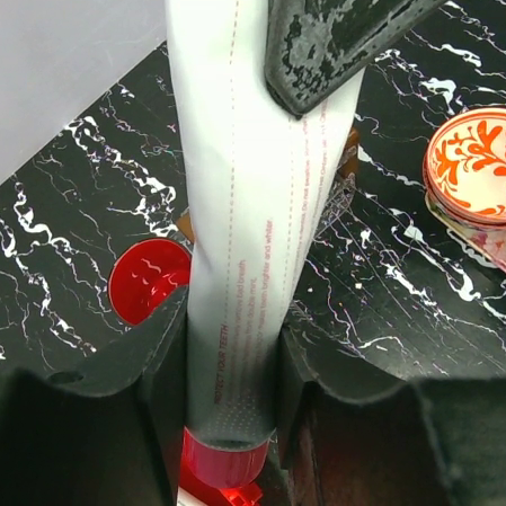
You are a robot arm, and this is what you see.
1. How far past the fingertips, in the pointing direction, is the orange-patterned bowl at column 496, row 162 in cm?
25.5
2. Could you tell me how far to the left or right the tube at column 260, row 167 is from the fingers in cm?
0.7 right
3. Should the TCP slide left or right to align with the orange-patterned bowl at column 496, row 162?
right
4. Give the depth of the tube at column 260, row 167 relative to the camera. In cm, please.
8.9
